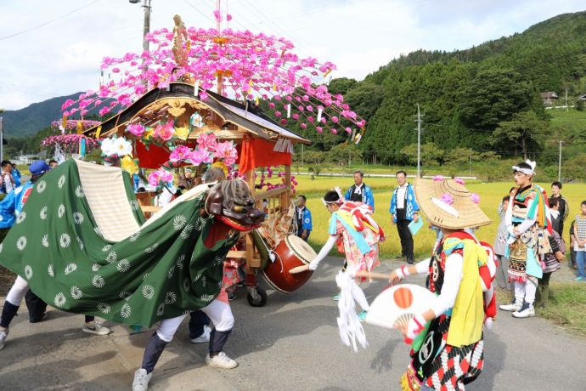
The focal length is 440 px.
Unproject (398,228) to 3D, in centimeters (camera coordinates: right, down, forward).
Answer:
(206, 64, 859)

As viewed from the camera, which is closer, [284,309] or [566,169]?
[284,309]

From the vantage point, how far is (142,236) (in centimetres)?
317

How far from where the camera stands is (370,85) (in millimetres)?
65250

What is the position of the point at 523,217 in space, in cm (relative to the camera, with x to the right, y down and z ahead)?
(269, 25, 514)

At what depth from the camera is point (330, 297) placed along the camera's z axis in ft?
20.1

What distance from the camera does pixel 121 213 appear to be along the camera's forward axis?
4.06m

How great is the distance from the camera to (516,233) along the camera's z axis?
5.17 meters

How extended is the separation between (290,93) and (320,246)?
4.05m

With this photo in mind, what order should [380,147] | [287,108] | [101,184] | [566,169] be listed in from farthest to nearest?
[380,147]
[566,169]
[287,108]
[101,184]

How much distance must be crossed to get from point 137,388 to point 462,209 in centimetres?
264

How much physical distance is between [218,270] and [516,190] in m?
3.77

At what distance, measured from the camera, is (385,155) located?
58.1 m

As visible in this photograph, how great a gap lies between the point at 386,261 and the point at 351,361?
4793 mm

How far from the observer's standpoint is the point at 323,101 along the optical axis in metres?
7.02

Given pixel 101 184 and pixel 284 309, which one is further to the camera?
pixel 284 309

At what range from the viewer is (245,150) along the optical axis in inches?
211

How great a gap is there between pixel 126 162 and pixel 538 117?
183 ft

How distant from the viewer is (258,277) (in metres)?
6.53

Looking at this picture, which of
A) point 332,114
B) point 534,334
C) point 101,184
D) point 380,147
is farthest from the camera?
point 380,147

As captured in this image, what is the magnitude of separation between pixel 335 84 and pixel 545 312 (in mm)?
58540

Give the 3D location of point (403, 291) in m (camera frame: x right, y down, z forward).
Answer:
(0.61, 0.52, 2.42)

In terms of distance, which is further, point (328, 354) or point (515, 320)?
point (515, 320)
